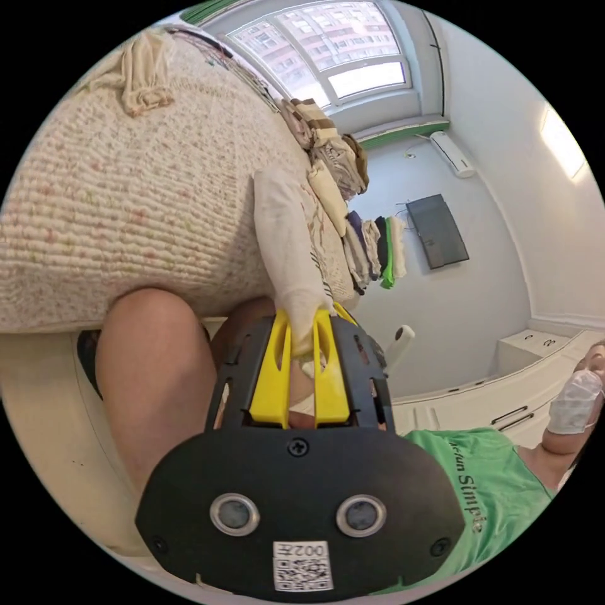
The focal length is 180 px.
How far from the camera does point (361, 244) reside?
2.925ft

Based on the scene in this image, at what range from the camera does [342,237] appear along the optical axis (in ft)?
3.089

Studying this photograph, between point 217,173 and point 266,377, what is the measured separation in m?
0.305

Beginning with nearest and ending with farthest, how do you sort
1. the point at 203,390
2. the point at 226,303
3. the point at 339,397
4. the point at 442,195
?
the point at 339,397
the point at 203,390
the point at 226,303
the point at 442,195

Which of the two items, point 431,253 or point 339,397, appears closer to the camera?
point 339,397

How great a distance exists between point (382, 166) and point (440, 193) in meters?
1.053

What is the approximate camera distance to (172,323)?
164mm

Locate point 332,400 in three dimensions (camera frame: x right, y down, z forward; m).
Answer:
(0.011, 0.037, 0.066)

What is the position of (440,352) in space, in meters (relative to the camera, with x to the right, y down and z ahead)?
(1.860, 0.610, 2.016)

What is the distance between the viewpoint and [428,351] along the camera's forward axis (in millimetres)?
2095

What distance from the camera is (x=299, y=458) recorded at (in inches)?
1.66

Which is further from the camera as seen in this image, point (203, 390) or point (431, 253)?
point (431, 253)

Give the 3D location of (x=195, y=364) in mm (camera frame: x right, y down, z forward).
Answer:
(-124, 62, 170)

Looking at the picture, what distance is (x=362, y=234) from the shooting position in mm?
874

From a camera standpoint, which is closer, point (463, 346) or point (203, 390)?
point (203, 390)

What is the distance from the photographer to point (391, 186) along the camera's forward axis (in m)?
2.210

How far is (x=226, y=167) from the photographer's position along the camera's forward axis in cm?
23.0

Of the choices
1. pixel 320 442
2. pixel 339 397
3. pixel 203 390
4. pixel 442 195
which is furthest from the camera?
pixel 442 195

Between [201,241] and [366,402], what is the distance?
237 mm

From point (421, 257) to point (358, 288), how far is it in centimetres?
179.8

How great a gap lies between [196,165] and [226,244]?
13.3 centimetres

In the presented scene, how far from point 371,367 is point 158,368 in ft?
0.591

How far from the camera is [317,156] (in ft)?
2.909
